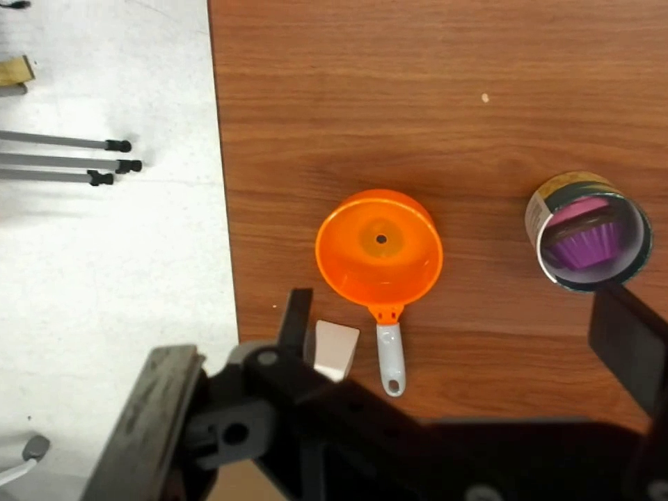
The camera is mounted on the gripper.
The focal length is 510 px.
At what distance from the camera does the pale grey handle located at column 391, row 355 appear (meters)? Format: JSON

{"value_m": 0.381}

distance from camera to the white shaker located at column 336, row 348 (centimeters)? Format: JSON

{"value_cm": 38.8}

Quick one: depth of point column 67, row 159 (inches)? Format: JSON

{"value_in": 43.4}

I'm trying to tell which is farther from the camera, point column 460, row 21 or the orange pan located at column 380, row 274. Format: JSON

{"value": "orange pan located at column 380, row 274"}

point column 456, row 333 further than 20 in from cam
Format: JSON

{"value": false}

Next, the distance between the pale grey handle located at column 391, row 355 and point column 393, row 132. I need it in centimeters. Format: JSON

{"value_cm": 16.4}

